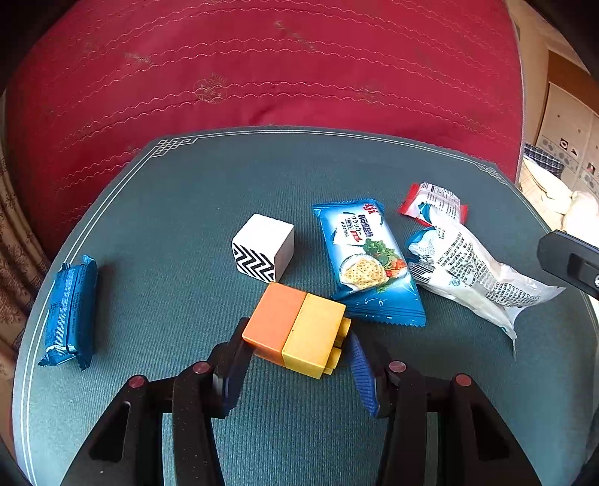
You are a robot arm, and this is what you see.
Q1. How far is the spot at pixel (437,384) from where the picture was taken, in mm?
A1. about 69 mm

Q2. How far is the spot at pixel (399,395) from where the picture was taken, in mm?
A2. about 63 mm

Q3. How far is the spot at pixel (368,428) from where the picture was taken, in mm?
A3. about 98 mm

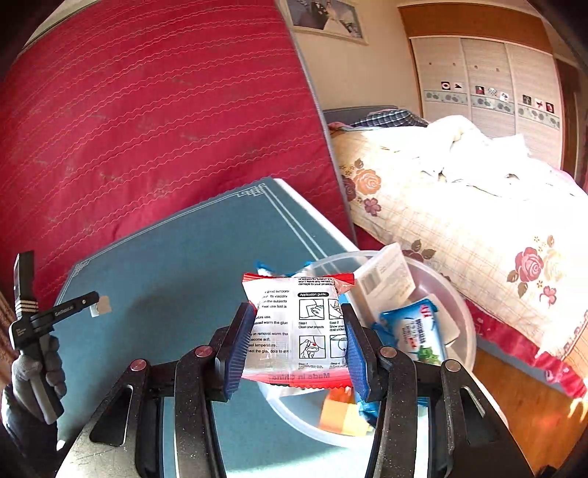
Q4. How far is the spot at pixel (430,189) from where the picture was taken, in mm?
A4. about 786 mm

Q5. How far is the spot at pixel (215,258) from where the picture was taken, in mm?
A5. about 401 mm

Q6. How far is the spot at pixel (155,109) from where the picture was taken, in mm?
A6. about 542 mm

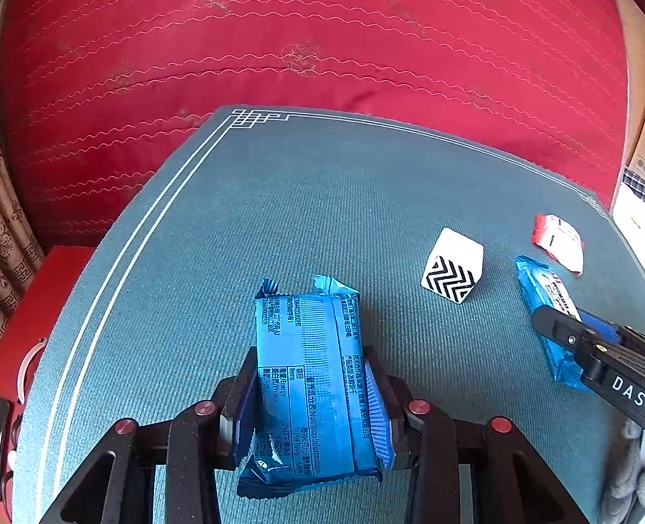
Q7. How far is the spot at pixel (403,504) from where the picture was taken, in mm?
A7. about 89 mm

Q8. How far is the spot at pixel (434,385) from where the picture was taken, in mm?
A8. about 132 mm

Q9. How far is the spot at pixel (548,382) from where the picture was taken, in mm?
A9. about 132 mm

